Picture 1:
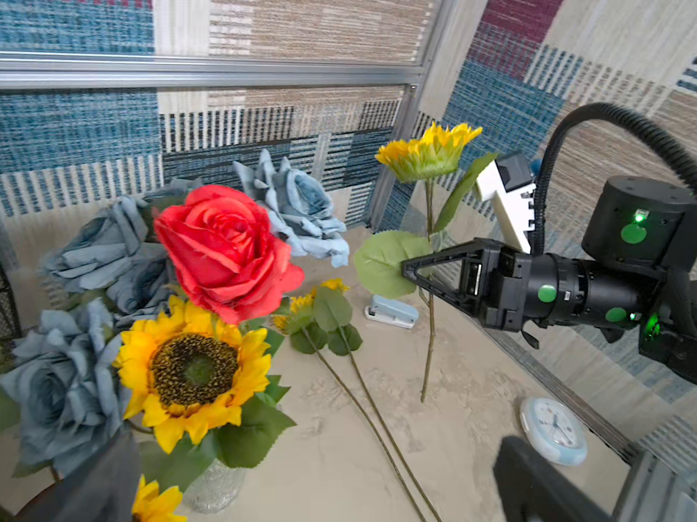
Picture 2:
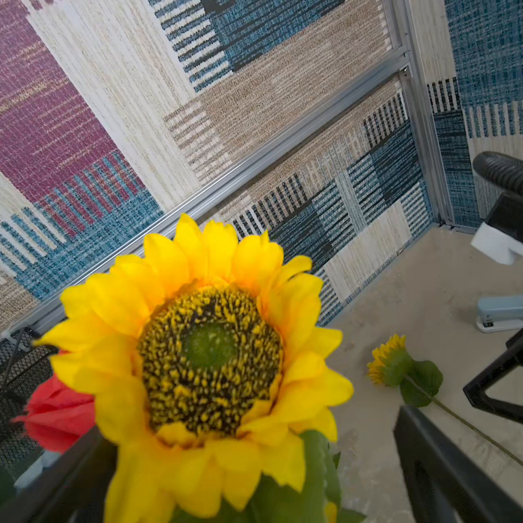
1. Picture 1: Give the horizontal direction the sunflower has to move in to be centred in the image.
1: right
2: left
1
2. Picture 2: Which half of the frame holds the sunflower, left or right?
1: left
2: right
2
